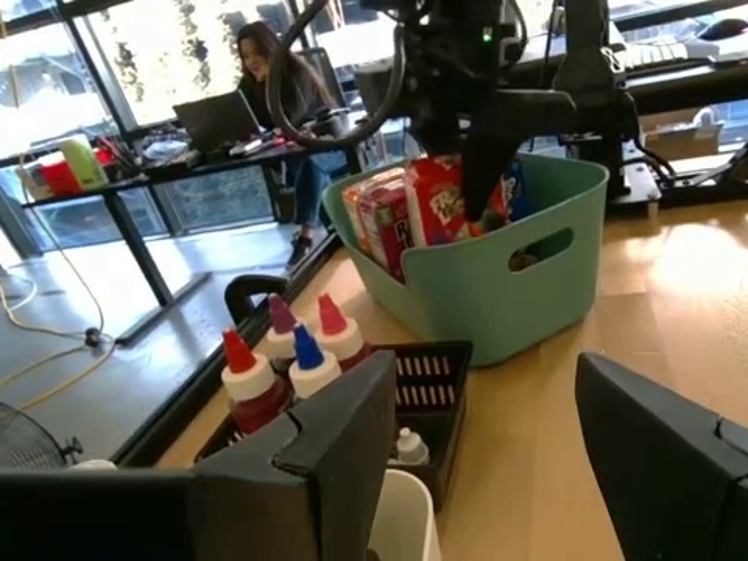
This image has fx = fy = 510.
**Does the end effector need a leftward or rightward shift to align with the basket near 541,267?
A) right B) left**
A)

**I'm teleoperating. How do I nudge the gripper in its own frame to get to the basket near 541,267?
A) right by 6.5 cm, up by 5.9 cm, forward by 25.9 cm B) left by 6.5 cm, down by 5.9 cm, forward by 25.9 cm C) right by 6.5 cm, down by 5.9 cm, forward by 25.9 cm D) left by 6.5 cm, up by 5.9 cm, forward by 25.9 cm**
C)

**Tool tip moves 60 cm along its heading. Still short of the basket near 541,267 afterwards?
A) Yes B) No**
B)

